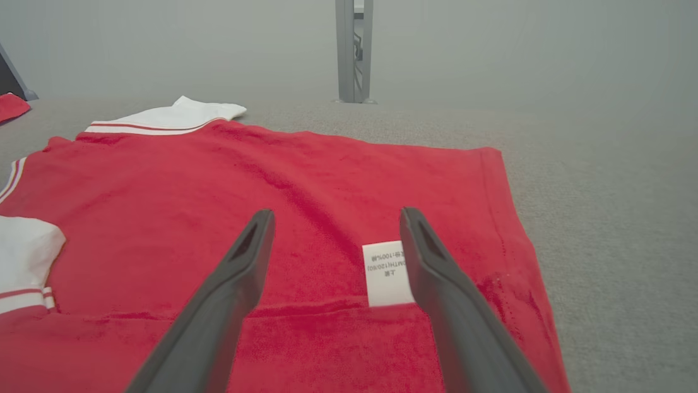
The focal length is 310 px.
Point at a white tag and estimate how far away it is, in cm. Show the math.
Location: (385, 261)
Endpoints: (383, 243), (391, 305)
Apparent size = sqrt((391 - 383)^2 + (305 - 243)^2) = 63 px
Actual size: about 3.1 cm
Depth = focal length * actual size / apparent size = 310 * 3.1 / 63 = 15.3 cm
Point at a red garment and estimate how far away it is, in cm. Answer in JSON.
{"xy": [152, 199], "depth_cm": 24.4}
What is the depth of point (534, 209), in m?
0.224
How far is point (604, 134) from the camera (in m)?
0.322
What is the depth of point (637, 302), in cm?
16.6
